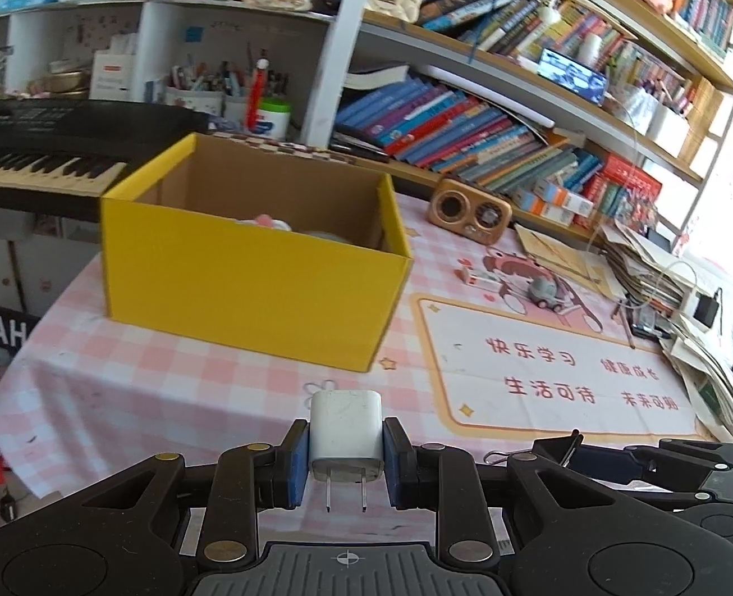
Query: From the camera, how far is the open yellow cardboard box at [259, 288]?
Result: Roughly 307 mm from the viewpoint.
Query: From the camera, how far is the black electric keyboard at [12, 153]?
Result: Roughly 509 mm from the viewpoint.
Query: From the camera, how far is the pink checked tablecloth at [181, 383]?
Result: Roughly 293 mm from the viewpoint.
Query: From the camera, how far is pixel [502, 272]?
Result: Roughly 642 mm from the viewpoint.
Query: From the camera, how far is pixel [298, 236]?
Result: Roughly 285 mm from the viewpoint.
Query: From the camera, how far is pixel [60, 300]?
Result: Roughly 315 mm from the viewpoint.
